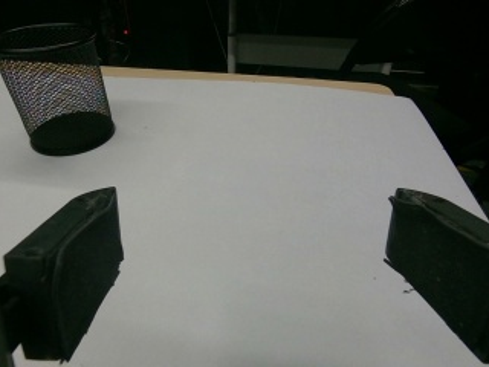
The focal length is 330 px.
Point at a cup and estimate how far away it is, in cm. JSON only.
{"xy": [58, 92], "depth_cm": 28.0}
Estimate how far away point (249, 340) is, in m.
0.172
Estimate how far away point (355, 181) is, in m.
0.278
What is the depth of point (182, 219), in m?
0.244
